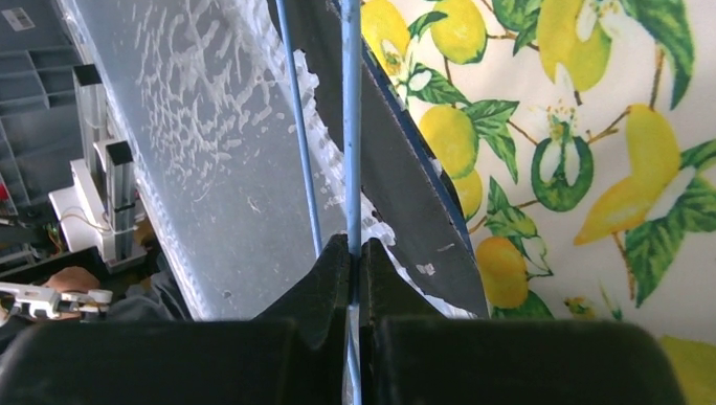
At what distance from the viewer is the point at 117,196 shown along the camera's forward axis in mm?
635

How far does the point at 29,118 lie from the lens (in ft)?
2.462

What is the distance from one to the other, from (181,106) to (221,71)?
0.325 feet

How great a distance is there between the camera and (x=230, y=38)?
0.836ft

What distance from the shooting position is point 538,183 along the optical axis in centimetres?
11.8

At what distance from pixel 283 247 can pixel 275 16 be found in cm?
14.2

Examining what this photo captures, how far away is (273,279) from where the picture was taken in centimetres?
32.3

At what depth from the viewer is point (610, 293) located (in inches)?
4.03

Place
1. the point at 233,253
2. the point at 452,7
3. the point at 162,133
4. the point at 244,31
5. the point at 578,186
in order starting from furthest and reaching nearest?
the point at 162,133, the point at 233,253, the point at 244,31, the point at 452,7, the point at 578,186

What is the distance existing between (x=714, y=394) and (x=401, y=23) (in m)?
0.126

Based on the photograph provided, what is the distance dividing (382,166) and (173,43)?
23.1 cm

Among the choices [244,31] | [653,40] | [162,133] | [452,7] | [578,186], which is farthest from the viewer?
[162,133]

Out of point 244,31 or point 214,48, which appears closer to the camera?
point 244,31

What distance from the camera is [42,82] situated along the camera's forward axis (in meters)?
0.723

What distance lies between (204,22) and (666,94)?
262 mm

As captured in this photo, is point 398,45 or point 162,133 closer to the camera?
point 398,45

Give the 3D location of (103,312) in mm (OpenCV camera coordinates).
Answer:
(-450, 194, 804)

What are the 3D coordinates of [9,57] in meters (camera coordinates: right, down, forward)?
(-0.552, -0.231, 0.711)

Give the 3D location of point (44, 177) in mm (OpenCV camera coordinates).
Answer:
(-642, -52, 925)

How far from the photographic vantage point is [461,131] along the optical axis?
13.9 cm

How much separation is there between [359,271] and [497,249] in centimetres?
4.2

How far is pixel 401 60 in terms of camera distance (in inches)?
5.88

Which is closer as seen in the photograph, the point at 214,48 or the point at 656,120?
the point at 656,120
